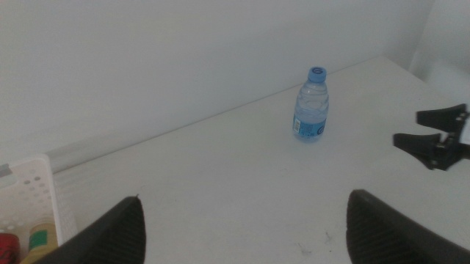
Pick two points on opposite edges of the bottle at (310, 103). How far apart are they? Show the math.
Real size ≈ 6.1 cm
Opposite edges: (296, 101), (328, 107)
Size in pixels = √((328 − 296)² + (107 − 101)²) = 33 px
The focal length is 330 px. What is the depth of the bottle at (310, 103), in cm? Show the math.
Depth = focal length × real size / size in pixels = 330 × 6.1 / 33 = 61.0 cm
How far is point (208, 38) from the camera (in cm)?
63.1
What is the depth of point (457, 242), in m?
0.525
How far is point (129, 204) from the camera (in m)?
0.108
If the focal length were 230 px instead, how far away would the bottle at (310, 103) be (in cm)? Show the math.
Depth = focal length × real size / size in pixels = 230 × 6.1 / 33 = 42.5 cm
